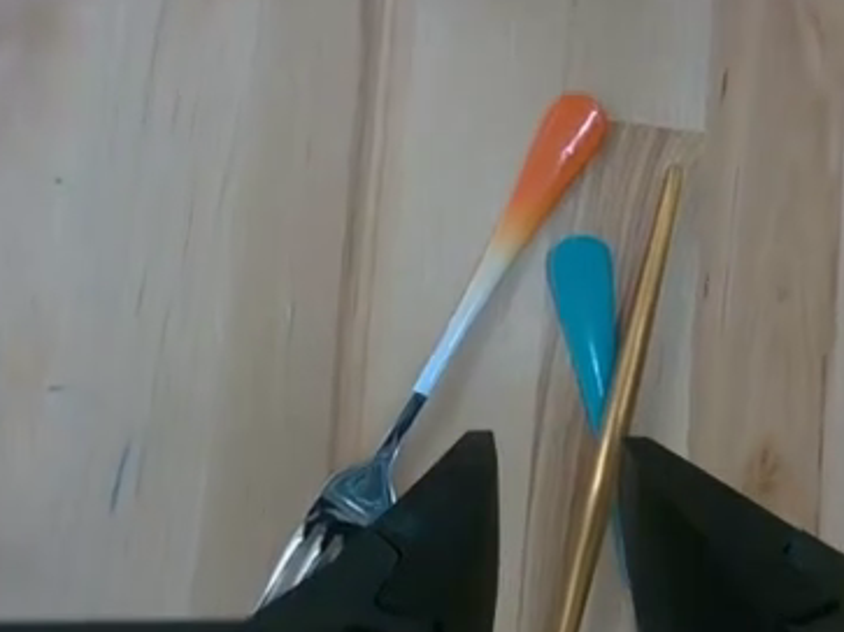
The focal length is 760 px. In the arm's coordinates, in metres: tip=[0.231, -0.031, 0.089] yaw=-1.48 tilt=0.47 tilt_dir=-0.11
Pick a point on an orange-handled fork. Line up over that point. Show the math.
Orange-handled fork: pixel (459, 324)
Where the gripper would land: (495, 442)
Offset right in the picture ≈ -0.010 m
Offset up in the picture ≈ 0.033 m
Picture right, in the arm's axes = (cos(yaw), sin(yaw)) = (cos(-1.48), sin(-1.48)) = (0.091, -0.996)
Picture up, in the arm's axes = (-sin(yaw), cos(yaw)) = (0.996, 0.091)
Move = offset right * picture right + offset up * picture up = -0.010 * (0.091, -0.996) + 0.033 * (0.996, 0.091) = (0.032, 0.013) m
Target = tip + move = (0.231, -0.031) + (0.032, 0.013) = (0.263, -0.018) m
Length of the move = sqrt(0.032^2 + 0.013^2) = 0.035 m
Lined up to begin with (within 0.02 m)? 0.035 >= 0.02, so no
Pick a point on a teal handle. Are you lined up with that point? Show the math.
Teal handle: pixel (580, 317)
Where the gripper would land: (495, 442)
Offset right in the picture ≈ 0.023 m
Offset up in the picture ≈ 0.035 m
Picture right, in the arm's axes = (cos(yaw), sin(yaw)) = (cos(-1.48), sin(-1.48)) = (0.091, -0.996)
Picture up, in the arm's axes = (-sin(yaw), cos(yaw)) = (0.996, 0.091)
Move = offset right * picture right + offset up * picture up = 0.023 * (0.091, -0.996) + 0.035 * (0.996, 0.091) = (0.037, -0.020) m
Target = tip + move = (0.231, -0.031) + (0.037, -0.020) = (0.268, -0.051) m
Length of the move = sqrt(0.037^2 + (-0.020)^2) = 0.042 m
Lined up (within 0.02 m)? 0.042 >= 0.02, so no
